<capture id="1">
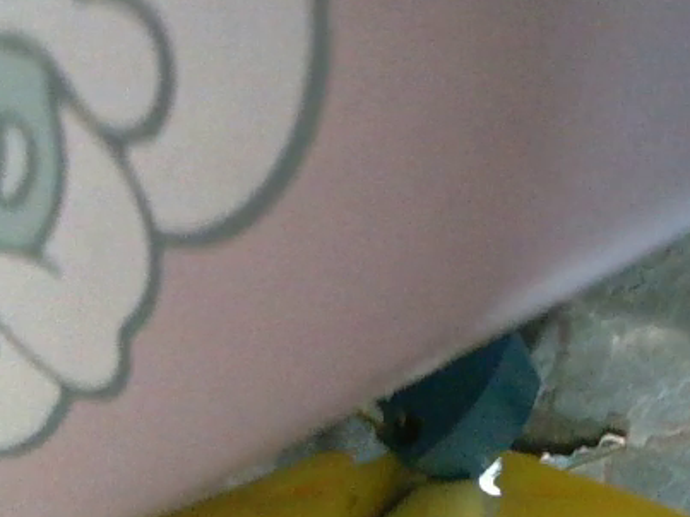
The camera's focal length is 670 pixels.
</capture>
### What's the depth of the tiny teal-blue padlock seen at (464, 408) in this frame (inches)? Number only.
3.5

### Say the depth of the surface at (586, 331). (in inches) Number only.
4.3

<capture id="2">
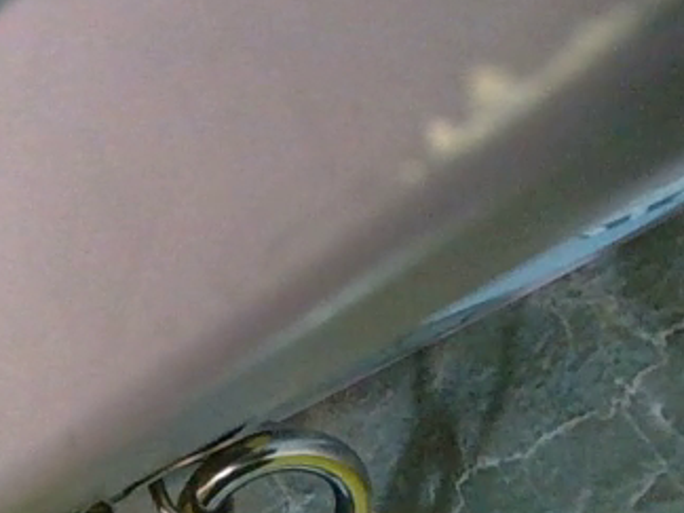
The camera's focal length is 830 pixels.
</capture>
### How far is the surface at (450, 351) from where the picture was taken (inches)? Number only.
4.3

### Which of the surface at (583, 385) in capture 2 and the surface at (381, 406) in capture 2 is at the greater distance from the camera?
surface at (381, 406) in capture 2

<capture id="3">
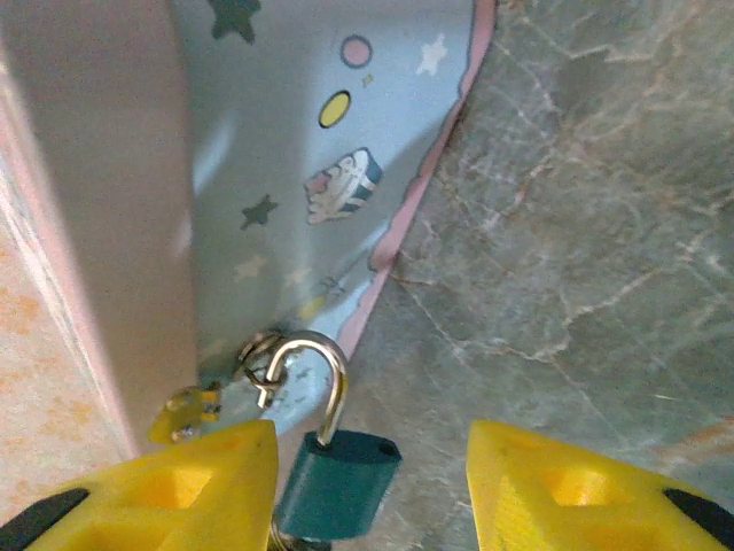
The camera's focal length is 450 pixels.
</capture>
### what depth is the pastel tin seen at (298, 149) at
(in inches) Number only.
3.0

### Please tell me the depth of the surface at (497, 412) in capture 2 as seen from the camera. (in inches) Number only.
4.2

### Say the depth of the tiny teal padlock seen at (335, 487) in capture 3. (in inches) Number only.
4.1

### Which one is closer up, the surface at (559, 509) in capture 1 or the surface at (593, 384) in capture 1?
surface at (559, 509) in capture 1

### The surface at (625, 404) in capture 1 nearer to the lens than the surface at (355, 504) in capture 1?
No

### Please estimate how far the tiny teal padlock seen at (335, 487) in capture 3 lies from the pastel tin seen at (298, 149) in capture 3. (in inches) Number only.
3.0

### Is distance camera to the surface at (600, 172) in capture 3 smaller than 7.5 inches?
Yes

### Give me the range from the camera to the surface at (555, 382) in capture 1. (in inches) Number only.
4.6

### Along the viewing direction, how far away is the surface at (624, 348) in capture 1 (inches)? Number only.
4.2

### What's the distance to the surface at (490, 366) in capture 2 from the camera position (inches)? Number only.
4.2

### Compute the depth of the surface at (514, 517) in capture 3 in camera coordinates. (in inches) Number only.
2.6

